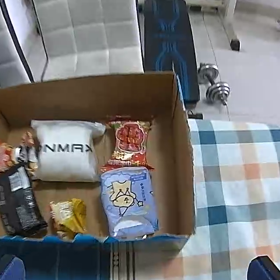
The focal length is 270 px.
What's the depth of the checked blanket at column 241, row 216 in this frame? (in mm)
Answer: 407
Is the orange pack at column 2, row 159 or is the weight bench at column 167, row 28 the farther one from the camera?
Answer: weight bench
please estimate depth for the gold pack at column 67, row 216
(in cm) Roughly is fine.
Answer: 36
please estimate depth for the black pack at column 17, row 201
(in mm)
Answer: 397
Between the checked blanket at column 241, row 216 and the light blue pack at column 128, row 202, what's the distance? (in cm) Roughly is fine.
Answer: 18
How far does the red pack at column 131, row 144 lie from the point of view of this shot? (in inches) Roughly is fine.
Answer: 17
